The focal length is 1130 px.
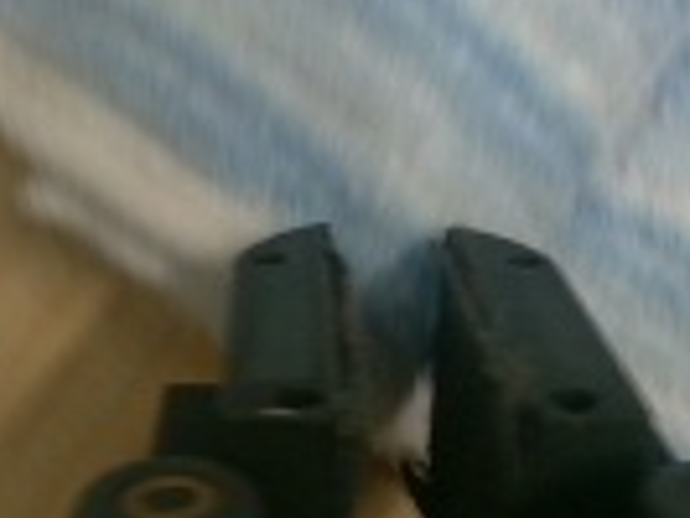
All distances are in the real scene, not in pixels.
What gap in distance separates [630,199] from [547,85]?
0.067ft

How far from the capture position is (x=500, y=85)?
111 millimetres

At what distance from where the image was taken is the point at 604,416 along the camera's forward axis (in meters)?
0.078

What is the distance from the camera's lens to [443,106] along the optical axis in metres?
0.109

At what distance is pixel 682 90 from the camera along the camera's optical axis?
0.433 ft

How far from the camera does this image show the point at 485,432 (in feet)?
0.272

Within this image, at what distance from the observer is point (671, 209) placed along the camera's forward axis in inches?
5.10

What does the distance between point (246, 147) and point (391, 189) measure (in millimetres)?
14

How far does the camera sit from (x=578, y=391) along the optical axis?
0.081 meters

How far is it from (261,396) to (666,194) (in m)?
0.067

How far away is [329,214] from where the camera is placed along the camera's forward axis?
105 mm

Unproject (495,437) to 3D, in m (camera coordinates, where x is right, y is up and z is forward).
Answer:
(0.010, -0.013, 0.080)

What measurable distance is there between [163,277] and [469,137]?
0.105ft

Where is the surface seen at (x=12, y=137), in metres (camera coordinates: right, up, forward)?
(-0.034, 0.012, 0.113)

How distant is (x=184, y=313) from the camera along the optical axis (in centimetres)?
10.5

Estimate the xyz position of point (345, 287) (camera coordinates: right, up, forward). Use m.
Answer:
(0.000, -0.003, 0.100)

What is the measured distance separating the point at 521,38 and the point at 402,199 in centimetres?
2.2
